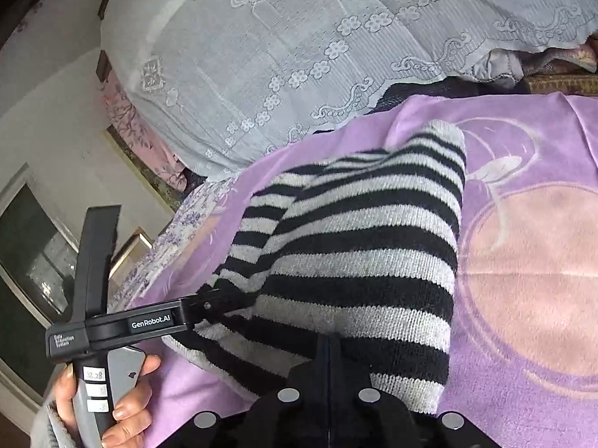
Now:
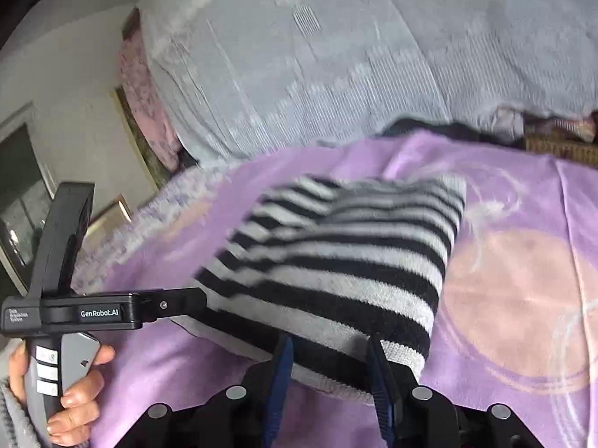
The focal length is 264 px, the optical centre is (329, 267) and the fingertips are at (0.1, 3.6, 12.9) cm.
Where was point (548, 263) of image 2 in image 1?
[584, 221]
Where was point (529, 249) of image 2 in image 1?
[558, 208]
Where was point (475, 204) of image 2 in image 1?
[489, 163]
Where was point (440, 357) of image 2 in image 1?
[468, 368]
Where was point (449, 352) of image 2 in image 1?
[479, 358]
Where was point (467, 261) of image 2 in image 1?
[490, 234]
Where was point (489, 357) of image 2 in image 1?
[528, 356]
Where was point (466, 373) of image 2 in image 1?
[501, 382]
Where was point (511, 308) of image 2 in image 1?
[548, 287]
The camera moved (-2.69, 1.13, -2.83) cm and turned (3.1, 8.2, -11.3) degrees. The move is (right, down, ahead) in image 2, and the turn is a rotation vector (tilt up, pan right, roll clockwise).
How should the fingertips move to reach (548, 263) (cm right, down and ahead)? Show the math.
Same point in image 1: (584, 221)
Lens distortion: too large to triangulate
Estimated depth: about 16.4 cm
Right of the camera: about 18.4 cm
Down from the camera: about -0.3 cm
Offset = (right, down, depth) - fingertips = (18.4, -0.3, 16.4) - (0.1, 3.6, 12.9) = (18.3, -3.9, 3.5) cm
Would the fingertips close on that exact spot? no
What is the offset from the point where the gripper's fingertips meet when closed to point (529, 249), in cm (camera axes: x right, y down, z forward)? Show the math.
Same point in image 1: (558, 208)
Lens distortion: too large to triangulate
Estimated depth: about 18.2 cm
Right of the camera: about 17.5 cm
Down from the camera: about -1.6 cm
Offset = (right, down, depth) - fingertips = (17.5, -1.6, 18.2) - (0.1, 3.6, 12.9) = (17.4, -5.2, 5.3) cm
Would the fingertips close on that exact spot? no
